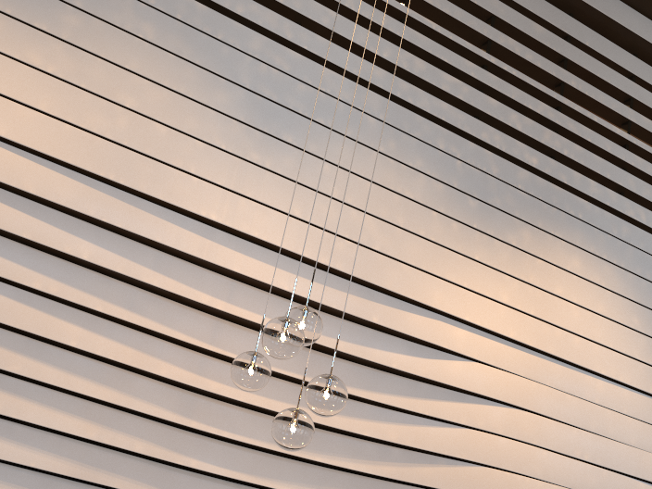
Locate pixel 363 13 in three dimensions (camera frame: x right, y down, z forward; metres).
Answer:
(0.21, -1.24, 4.60)

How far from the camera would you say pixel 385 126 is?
448cm

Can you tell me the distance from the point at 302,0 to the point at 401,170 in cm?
101

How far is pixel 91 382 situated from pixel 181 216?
0.87 meters

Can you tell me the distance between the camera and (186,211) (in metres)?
3.85

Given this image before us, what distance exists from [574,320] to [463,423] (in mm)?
999

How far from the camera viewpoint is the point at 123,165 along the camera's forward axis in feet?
12.2

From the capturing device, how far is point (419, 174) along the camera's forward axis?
177 inches

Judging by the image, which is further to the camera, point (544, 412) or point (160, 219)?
point (544, 412)

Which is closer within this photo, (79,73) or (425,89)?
(79,73)

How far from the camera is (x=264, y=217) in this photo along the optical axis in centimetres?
399

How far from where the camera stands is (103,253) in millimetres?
3682

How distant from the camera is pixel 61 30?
377cm

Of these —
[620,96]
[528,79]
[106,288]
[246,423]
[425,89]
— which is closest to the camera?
[106,288]

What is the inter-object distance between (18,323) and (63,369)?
292 millimetres

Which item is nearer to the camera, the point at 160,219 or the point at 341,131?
the point at 160,219

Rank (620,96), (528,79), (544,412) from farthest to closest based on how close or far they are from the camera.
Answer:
1. (620,96)
2. (528,79)
3. (544,412)

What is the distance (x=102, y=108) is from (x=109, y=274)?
737mm

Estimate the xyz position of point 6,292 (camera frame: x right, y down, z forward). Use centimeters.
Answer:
(-137, 21, 352)

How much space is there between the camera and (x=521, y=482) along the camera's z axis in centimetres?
429

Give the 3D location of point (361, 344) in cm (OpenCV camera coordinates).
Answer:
(18, 51, 419)

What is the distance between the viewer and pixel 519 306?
4.59m

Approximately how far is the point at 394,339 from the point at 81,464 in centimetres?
168
